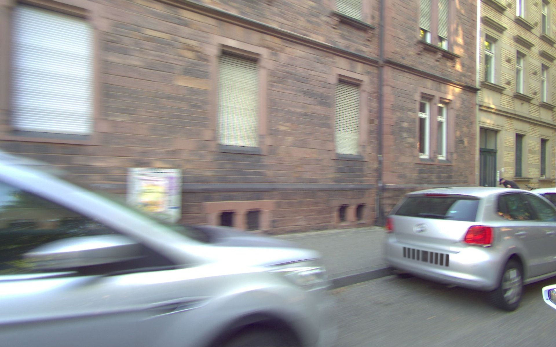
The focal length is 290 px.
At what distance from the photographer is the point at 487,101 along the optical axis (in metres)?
11.7

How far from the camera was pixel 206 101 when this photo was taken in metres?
5.83

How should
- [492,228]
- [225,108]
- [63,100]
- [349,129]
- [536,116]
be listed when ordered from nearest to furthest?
[492,228], [63,100], [225,108], [349,129], [536,116]

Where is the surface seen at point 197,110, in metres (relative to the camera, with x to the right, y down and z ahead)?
(-1.66, -1.27, 5.74)

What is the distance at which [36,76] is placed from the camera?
15.2 feet

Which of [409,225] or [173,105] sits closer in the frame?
[409,225]

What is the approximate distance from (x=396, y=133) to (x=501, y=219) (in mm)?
5267

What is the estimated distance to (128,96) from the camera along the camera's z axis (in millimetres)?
5119

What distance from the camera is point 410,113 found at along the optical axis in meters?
8.82

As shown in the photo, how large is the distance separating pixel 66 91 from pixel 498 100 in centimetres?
1500

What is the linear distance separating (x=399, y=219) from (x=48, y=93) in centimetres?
592

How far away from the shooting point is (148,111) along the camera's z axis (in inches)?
208

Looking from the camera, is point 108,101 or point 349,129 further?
point 349,129

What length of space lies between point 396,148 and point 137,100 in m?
6.94

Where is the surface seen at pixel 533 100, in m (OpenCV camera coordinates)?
(12.53, -3.57, 14.08)

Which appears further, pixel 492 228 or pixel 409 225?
pixel 409 225

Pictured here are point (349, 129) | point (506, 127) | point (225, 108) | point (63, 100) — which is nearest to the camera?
point (63, 100)

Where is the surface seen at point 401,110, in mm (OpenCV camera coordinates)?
(3704, -1896, 8676)

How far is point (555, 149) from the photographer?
1536 centimetres

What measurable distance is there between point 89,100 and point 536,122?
61.2ft

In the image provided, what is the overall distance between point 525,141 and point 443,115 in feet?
22.4

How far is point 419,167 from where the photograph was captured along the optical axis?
29.8 ft

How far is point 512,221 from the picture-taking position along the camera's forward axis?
3604mm
